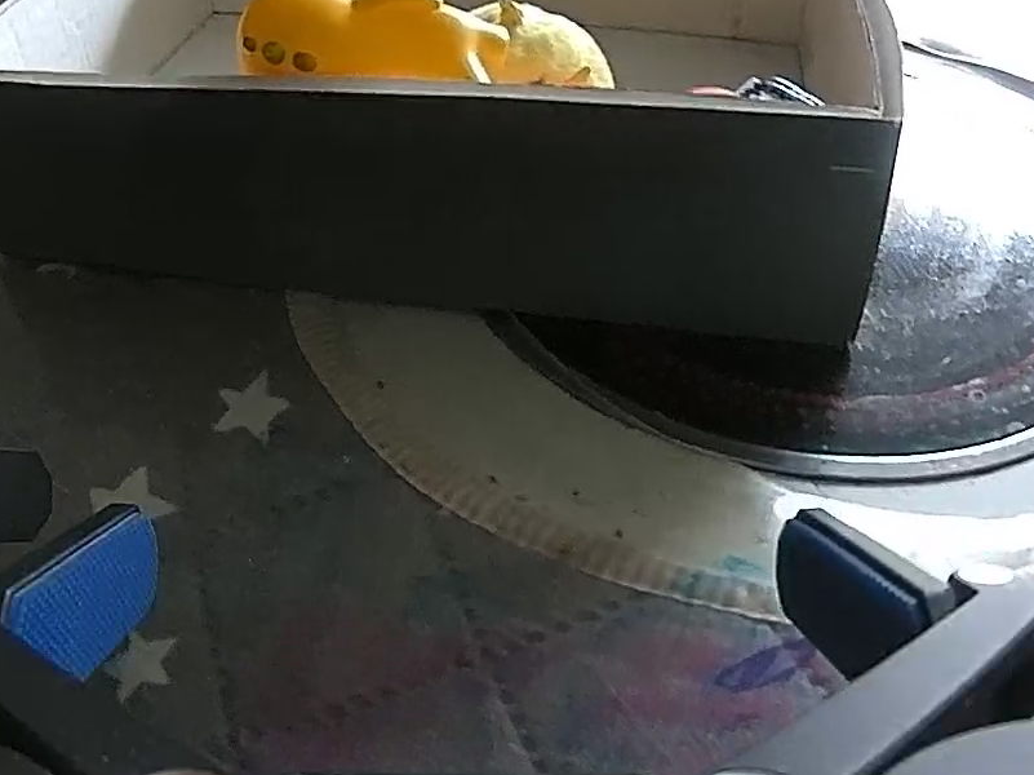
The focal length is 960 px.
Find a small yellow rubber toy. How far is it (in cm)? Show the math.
Position in the image: (297, 26)
Edges: (239, 24), (506, 33)
Size in pixels = √((506 - 239)² + (33 - 24)²) = 267 px
True size ≈ 7.2 cm
Distance from the camera = focal length × true size / size in pixels = 960 × 7.2 / 267 = 25.9 cm
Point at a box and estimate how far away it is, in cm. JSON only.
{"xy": [103, 125], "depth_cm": 25.1}
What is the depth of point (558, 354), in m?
0.259
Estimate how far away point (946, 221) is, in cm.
29.4
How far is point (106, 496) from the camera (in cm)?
22.7
